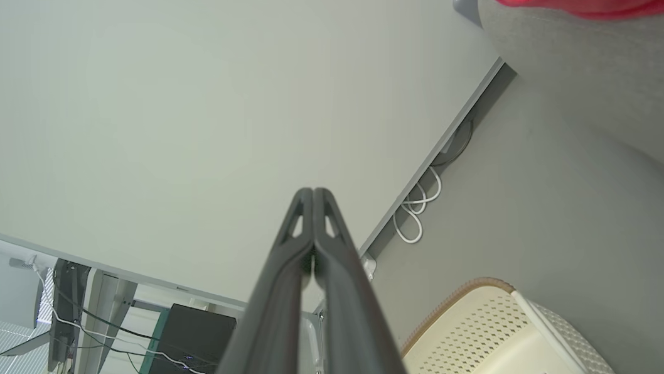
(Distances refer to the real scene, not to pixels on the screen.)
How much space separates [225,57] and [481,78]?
545mm

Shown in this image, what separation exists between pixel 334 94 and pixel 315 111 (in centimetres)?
5.4

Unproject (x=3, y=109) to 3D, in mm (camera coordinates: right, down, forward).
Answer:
(-670, -158, 556)

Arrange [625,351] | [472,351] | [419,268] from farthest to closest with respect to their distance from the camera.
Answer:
[419,268], [472,351], [625,351]

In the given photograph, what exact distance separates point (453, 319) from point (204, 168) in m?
0.58

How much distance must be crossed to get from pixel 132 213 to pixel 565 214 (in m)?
0.90

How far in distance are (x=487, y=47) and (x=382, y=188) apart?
0.39 m

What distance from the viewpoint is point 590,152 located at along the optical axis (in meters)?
0.51

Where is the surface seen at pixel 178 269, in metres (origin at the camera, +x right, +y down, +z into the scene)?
(-0.429, 0.230, 0.831)

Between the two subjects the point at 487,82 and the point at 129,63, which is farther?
the point at 487,82

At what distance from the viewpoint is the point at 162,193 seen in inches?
27.81

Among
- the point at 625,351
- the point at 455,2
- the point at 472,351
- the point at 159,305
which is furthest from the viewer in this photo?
the point at 159,305

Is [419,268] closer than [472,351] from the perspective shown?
No

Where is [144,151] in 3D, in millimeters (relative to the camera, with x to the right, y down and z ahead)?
(-416, -78, 647)

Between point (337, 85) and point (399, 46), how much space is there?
0.475 ft

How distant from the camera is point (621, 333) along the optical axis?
1.285 ft

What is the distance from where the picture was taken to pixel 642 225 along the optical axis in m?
0.41

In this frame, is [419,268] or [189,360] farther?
[189,360]

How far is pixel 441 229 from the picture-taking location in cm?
74.8

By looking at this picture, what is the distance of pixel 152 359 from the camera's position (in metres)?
1.55

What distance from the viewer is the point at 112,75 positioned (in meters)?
0.56

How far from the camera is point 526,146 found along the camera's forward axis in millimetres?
621

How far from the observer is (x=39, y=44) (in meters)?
0.51
